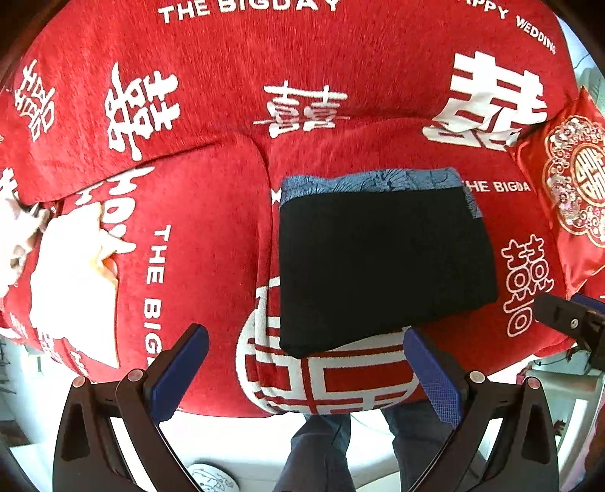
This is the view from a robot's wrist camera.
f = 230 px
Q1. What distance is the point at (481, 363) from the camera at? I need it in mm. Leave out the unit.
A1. 268

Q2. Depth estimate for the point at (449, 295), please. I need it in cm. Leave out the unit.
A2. 23

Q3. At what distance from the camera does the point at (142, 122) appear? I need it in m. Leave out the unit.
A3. 0.32

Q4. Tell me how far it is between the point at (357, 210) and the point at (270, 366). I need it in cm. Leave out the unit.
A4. 24

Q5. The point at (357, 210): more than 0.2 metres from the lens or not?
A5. yep

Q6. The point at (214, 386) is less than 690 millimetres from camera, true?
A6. yep

